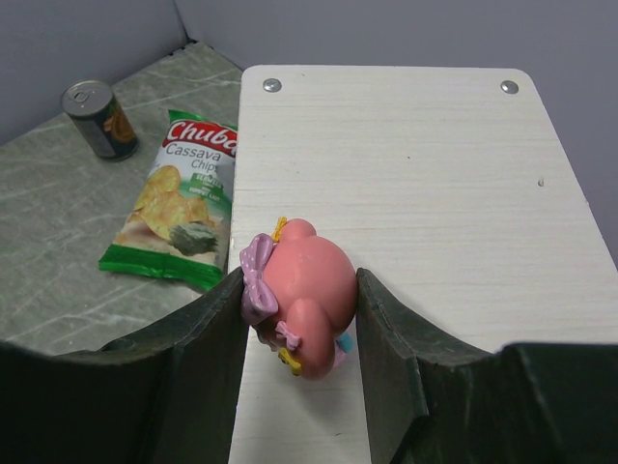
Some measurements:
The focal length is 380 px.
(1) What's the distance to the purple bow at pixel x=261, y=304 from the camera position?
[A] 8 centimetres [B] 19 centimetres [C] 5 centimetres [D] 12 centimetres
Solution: D
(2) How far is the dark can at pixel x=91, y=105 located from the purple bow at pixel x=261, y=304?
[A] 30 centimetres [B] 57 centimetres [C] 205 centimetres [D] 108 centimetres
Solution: B
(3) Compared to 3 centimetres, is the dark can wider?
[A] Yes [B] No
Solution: A
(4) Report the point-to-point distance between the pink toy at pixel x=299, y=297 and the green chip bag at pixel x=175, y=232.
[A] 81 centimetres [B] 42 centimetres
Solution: B
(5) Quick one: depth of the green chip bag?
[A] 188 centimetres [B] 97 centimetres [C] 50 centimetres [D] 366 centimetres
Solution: C
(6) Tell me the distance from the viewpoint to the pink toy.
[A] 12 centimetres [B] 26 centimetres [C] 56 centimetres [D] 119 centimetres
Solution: A
